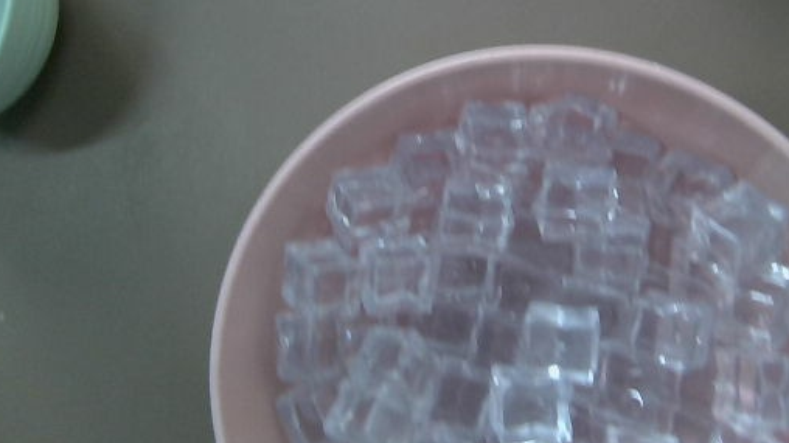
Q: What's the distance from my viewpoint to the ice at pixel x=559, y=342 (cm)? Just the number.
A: 24.4
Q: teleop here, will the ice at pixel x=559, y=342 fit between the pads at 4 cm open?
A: Yes.
